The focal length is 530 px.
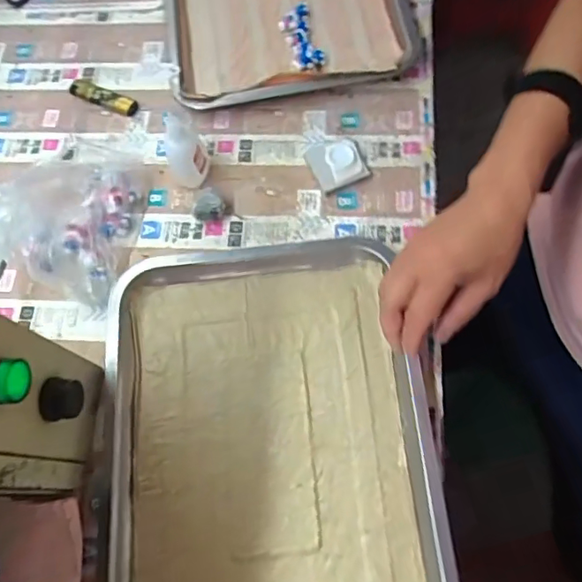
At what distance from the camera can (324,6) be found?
0.575 metres

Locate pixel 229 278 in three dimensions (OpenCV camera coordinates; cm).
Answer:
(-5.7, -1.1, 48.6)

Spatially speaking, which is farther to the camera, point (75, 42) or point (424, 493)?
point (75, 42)

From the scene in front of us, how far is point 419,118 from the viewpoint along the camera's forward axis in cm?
53.7

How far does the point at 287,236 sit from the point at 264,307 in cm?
7.5

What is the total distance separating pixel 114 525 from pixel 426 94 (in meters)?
0.489

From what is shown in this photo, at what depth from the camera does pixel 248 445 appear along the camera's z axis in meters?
0.437

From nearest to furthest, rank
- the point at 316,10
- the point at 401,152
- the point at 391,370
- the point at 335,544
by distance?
the point at 335,544 → the point at 391,370 → the point at 401,152 → the point at 316,10

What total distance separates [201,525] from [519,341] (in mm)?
491

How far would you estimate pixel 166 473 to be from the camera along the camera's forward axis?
0.433 metres

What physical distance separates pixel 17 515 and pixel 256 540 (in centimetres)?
19.2

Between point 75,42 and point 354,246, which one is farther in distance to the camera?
point 75,42

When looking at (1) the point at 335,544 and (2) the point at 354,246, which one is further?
(2) the point at 354,246

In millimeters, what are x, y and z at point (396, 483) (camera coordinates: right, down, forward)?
(84, 152, 418)

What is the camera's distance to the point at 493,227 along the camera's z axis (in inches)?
15.32

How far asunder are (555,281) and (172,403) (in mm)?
366

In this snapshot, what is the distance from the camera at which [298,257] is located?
480mm

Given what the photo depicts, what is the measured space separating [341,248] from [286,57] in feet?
0.751

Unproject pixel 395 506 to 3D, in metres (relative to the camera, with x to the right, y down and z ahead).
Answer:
(0.081, 0.168, 0.413)

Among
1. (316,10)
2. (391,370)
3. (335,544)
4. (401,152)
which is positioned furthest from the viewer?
(316,10)

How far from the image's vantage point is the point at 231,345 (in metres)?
0.472

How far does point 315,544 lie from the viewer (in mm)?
405

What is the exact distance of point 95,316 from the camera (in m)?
0.494
